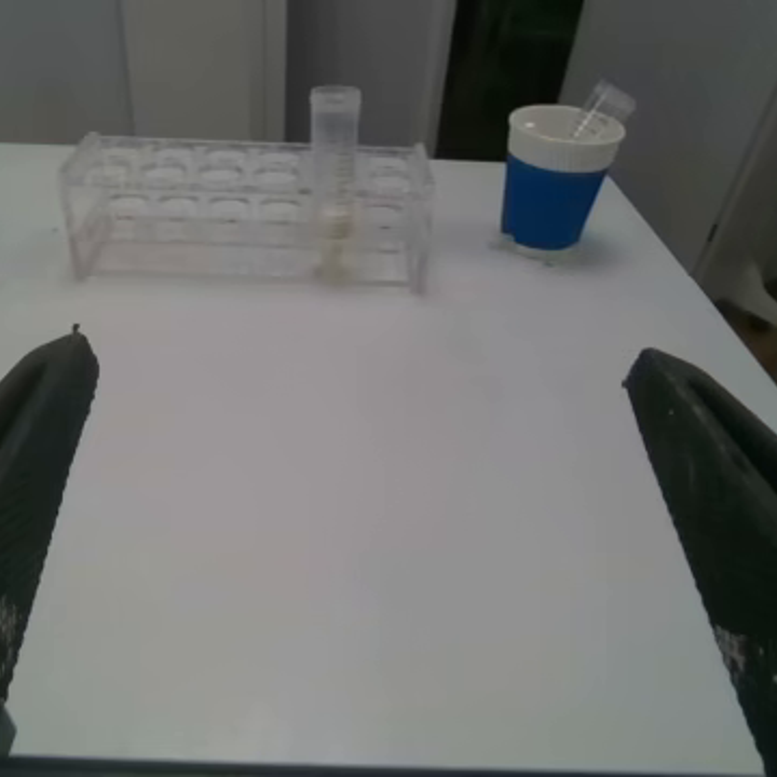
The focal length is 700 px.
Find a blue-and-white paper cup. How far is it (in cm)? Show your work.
Location: (555, 165)
Opposite edges: (557, 251), (569, 107)
Apparent size = √((569 - 557)² + (251 - 107)²) = 144 px
Physical size ≈ 10.4 cm
Depth = focal length · physical size / apparent size = 700 · 10.4 / 144 = 50.6 cm
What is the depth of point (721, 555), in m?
0.09
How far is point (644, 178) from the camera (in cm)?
152.6
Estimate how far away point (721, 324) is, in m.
0.45
